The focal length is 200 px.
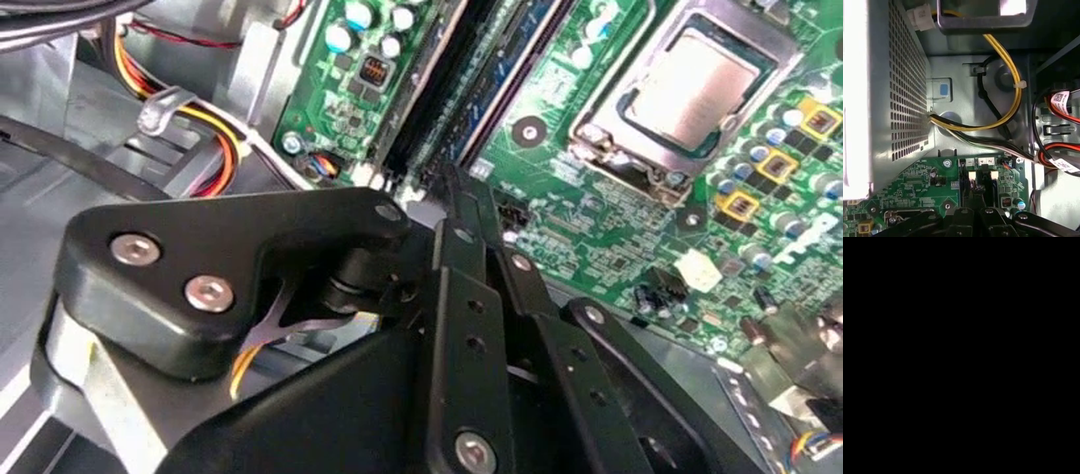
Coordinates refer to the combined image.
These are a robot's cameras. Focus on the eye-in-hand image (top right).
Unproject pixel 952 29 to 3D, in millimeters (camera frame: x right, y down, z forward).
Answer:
(-3, -29, 63)

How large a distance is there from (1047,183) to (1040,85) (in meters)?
0.107

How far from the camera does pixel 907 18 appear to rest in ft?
0.371

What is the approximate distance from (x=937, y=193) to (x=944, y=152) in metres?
0.042

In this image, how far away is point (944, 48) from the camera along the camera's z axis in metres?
0.197

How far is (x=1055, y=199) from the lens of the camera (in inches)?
8.36

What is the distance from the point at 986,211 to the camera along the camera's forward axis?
10.8cm

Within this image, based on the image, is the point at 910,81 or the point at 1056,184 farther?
the point at 1056,184

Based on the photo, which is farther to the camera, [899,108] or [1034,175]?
[1034,175]

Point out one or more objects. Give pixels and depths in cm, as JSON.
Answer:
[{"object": "power supply box", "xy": [877, 74], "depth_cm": 6.6}]

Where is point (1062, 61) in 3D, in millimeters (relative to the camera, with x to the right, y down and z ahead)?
(80, -45, 154)

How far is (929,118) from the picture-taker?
0.179 metres

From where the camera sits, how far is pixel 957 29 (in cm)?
6.3

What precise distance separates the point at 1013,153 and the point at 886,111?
5.75 inches

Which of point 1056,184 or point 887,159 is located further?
point 1056,184

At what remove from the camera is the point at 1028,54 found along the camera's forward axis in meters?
0.211

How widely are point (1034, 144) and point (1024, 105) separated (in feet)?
0.142

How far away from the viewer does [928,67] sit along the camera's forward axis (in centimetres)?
18.9
